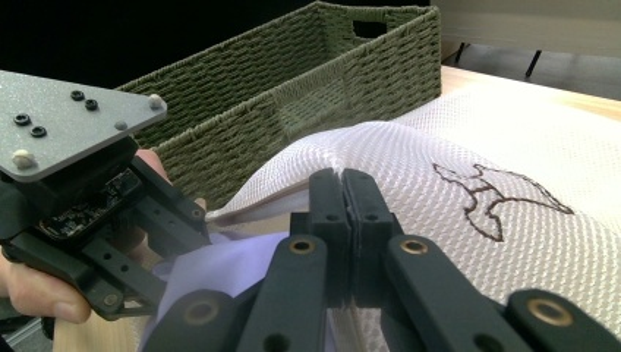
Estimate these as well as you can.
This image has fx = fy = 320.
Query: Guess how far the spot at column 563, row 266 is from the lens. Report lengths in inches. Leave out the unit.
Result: 6.2
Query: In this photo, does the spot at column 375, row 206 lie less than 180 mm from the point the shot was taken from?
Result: yes
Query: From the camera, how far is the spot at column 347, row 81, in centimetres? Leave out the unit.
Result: 33.8
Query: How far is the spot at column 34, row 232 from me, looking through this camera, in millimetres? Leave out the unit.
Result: 143
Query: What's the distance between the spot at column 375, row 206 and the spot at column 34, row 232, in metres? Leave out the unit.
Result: 0.154
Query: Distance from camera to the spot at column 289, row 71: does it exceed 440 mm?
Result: yes
